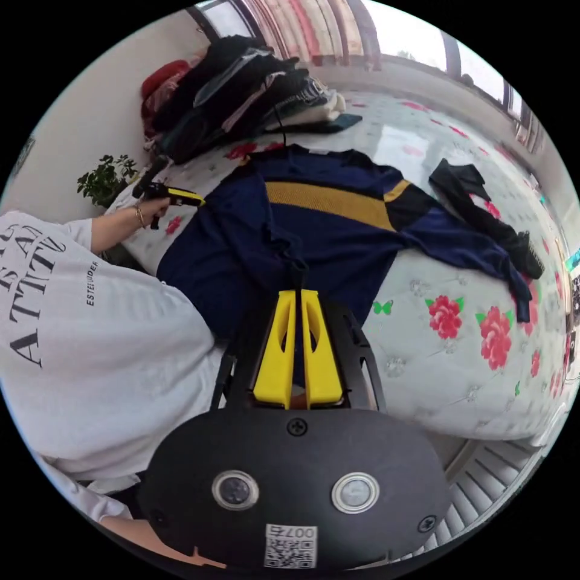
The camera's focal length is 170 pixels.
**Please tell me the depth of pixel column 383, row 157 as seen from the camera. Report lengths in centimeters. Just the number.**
41.8

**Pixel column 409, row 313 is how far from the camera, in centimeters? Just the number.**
28.5

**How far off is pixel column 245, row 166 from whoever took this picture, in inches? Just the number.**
20.8

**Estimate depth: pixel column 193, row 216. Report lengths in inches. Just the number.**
21.2

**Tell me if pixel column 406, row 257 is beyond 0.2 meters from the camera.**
yep

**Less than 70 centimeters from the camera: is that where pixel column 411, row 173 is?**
yep

